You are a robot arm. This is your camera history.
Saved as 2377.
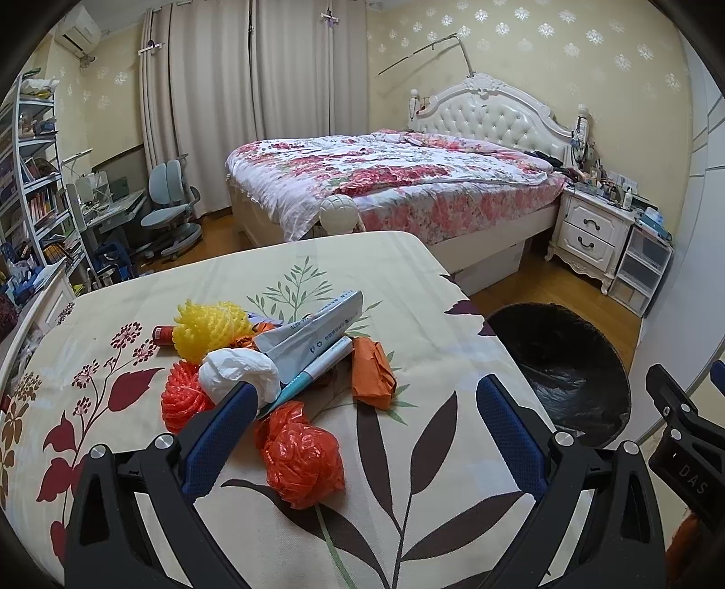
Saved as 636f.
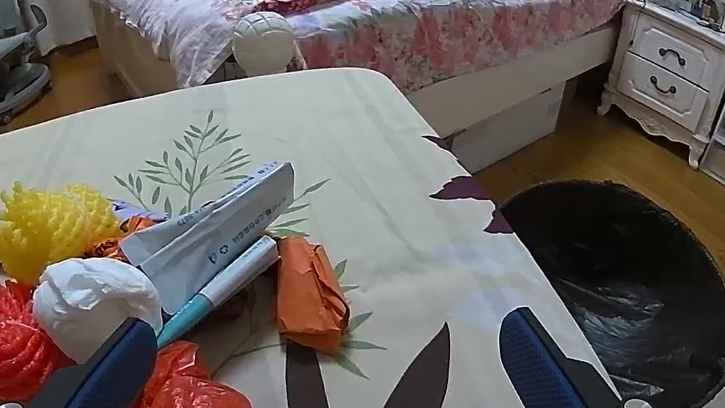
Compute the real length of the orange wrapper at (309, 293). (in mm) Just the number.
52
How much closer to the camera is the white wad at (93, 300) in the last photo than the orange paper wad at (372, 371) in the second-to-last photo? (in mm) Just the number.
54
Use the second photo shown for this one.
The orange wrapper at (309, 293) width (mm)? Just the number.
33
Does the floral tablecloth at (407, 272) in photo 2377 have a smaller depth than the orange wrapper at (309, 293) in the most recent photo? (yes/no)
no
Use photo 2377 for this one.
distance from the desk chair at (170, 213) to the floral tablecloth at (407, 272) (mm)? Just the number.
2260
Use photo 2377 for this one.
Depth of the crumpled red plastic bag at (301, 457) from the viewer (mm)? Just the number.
133
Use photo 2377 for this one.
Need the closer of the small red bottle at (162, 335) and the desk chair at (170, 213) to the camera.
small red bottle
